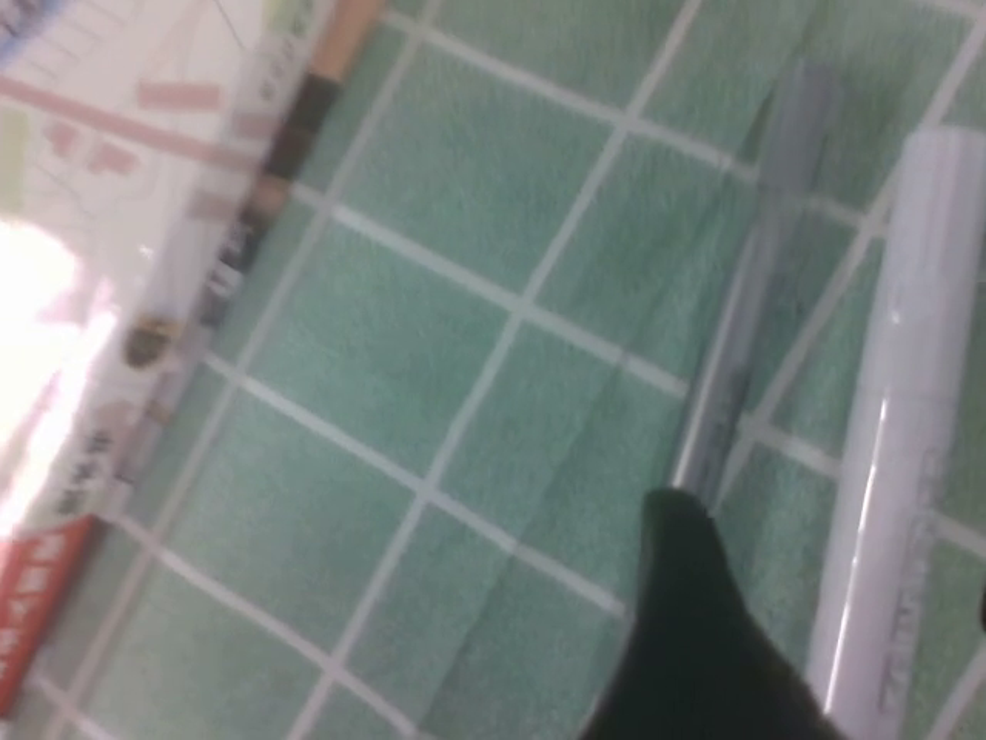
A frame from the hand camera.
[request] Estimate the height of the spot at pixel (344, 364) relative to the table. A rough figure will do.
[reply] 0 cm
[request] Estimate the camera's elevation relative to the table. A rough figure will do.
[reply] 17 cm
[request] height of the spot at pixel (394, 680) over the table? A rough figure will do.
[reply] 0 cm
